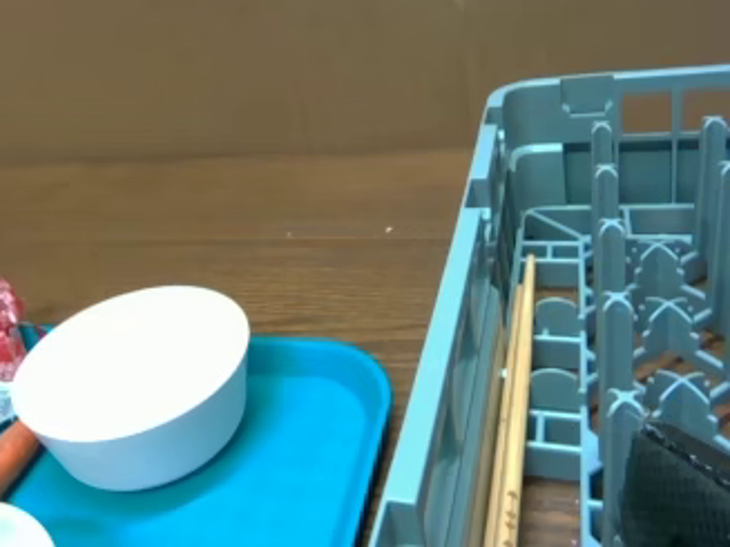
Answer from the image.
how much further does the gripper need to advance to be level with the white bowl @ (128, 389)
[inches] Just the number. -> 9.5
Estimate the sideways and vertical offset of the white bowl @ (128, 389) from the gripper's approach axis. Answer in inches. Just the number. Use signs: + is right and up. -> -3.2, -7.3
